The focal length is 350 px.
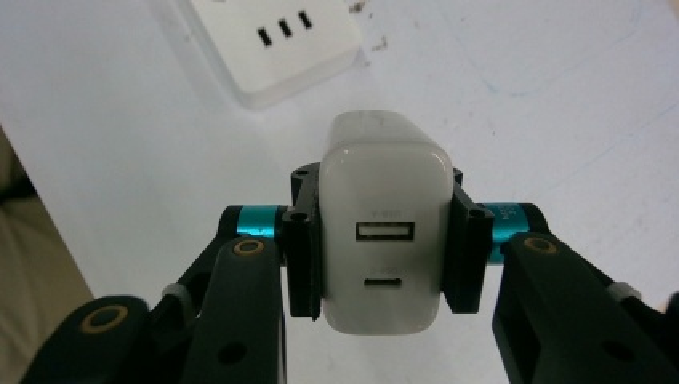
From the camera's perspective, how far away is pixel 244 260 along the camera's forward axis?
7.0 cm

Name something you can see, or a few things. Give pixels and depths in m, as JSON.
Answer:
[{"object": "white charger", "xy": [385, 232], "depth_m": 0.089}]

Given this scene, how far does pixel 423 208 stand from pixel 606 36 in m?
0.317

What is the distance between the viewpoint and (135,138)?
0.720ft

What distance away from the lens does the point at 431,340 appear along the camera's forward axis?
0.774 feet

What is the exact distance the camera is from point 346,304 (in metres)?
0.094

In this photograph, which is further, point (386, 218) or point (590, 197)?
point (590, 197)

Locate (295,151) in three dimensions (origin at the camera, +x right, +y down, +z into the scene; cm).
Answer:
(-2.9, -2.7, 23.6)

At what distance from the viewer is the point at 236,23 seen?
0.687ft

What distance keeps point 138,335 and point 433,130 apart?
23.4cm

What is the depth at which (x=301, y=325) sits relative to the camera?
22.3 cm

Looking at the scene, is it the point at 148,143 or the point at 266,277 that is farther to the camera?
the point at 148,143

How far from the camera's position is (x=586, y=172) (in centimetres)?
27.2

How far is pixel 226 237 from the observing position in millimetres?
87

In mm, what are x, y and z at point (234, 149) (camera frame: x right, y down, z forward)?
(-69, -28, 229)

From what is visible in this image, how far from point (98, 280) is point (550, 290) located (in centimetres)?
23.6

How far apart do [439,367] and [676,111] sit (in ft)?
0.962

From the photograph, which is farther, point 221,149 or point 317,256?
point 221,149
